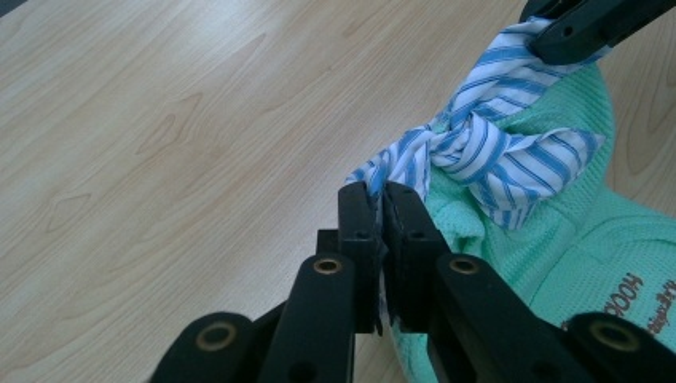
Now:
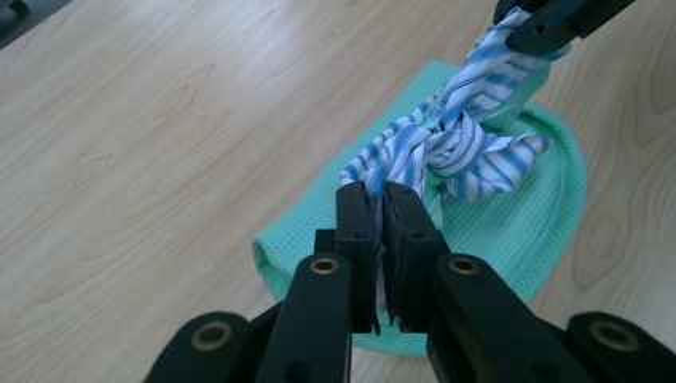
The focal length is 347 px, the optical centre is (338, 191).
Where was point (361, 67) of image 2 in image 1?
[358, 108]
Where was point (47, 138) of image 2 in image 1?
[9, 170]
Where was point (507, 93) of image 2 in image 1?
moved
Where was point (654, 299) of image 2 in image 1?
hidden
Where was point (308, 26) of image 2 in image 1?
[302, 56]
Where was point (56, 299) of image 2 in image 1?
[34, 364]
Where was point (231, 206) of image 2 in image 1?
[228, 259]
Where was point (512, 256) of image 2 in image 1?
hidden
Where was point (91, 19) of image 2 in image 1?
[54, 26]
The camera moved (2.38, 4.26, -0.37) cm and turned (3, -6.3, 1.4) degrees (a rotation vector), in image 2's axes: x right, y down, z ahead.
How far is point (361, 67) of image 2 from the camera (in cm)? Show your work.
In image 1: (358, 108)
Lens distortion: small
With the camera's turn undone = (358, 108) rotated by (-3, 6.3, -1.4) degrees = (394, 125)
Disparity in y = 125 − 67 = 58 px
Pixels from centre = 125 − 191 = -66 px
Depth = (focal length × move down − pixels from centre × move ahead) ÷ disparity = (347 × 4.26 − (-66) × (-0.37)) ÷ 58 = (1478.22 − 24.42) ÷ 58 = 1453.8 ÷ 58 = 25.1 cm
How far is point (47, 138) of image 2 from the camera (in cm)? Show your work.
In image 1: (9, 170)
Lens distortion: small
With the camera's turn undone = (9, 170) rotated by (-3, 6.3, -1.4) degrees = (75, 196)
Disparity in y = 196 − 138 = 58 px
Pixels from centre = 196 − 191 = 5 px
Depth = (focal length × move down − pixels from centre × move ahead) ÷ disparity = (347 × 4.26 − 5 × (-0.37)) ÷ 58 = (1478.22 − (-1.85)) ÷ 58 = 1480.07 ÷ 58 = 25.5 cm
